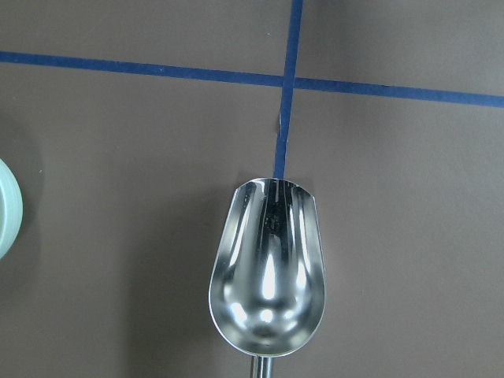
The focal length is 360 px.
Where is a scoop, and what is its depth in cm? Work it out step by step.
Position in the image: (268, 276)
Endpoints: (255, 354), (289, 182)
Span in the image = √((289 − 255)² + (354 − 182)²) = 175 px
True span ≈ 14.8 cm
Distance from the camera = focal length × true span / span in the image = 360 × 14.8 / 175 = 30.4 cm
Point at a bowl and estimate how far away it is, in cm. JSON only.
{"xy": [8, 209], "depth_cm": 32.4}
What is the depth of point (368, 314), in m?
0.337
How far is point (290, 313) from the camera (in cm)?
30.8
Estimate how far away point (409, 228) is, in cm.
33.3
